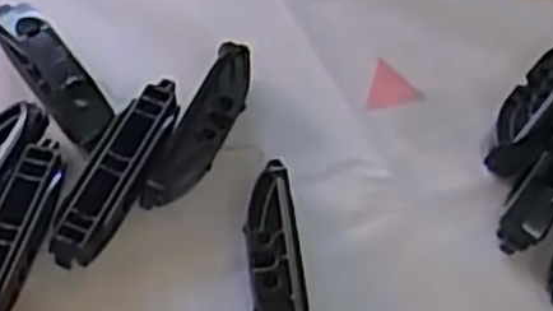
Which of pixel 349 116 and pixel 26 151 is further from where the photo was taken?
pixel 349 116

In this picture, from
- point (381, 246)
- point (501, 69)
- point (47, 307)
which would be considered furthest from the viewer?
point (501, 69)

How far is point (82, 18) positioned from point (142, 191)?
0.294 ft

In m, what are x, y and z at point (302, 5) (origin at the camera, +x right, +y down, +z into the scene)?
(0.011, -0.065, 0.423)

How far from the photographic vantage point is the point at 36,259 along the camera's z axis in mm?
343

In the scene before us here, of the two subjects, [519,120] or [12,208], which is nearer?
[12,208]

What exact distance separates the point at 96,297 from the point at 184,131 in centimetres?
7.0

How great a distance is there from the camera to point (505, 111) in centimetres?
39.7

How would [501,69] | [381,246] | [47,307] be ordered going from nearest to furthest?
[47,307] → [381,246] → [501,69]

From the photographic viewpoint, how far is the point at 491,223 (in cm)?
38.3

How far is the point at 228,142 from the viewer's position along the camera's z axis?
1.260 feet

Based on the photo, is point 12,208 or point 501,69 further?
point 501,69

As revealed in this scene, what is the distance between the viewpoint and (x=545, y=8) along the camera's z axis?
43.3cm

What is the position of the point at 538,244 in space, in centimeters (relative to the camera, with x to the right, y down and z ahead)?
(9.8, 3.3, 37.7)

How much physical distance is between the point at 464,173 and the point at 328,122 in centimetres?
5.8

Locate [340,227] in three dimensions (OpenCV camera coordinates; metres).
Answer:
(0.024, 0.027, 0.374)

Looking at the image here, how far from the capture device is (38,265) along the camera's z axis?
0.343 metres

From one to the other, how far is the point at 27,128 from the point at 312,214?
11.3cm

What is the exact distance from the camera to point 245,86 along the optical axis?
0.385 m

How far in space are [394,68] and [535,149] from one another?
2.74 inches

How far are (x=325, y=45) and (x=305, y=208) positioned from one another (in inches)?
3.06

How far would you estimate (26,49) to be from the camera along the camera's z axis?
14.69 inches

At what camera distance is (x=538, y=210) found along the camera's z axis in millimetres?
377
